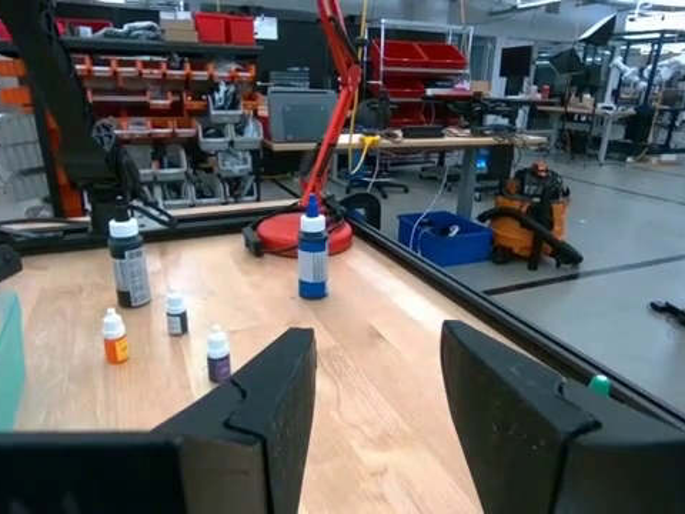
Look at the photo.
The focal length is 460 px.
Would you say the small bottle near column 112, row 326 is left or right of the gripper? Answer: left
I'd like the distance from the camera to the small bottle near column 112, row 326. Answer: 401 mm
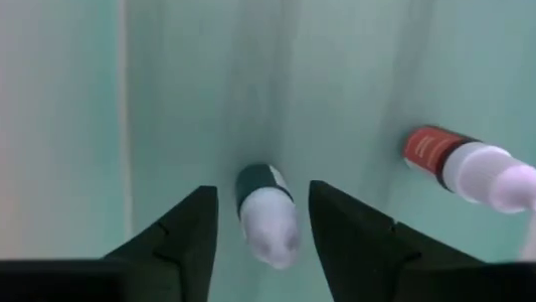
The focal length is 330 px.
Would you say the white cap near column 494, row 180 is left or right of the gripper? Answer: right
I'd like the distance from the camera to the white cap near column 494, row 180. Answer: 88 mm
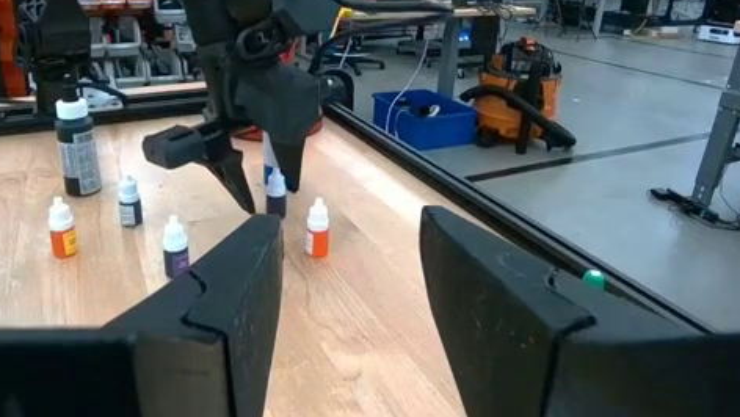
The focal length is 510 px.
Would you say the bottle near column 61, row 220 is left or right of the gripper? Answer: left
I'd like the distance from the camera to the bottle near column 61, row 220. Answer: 402 mm
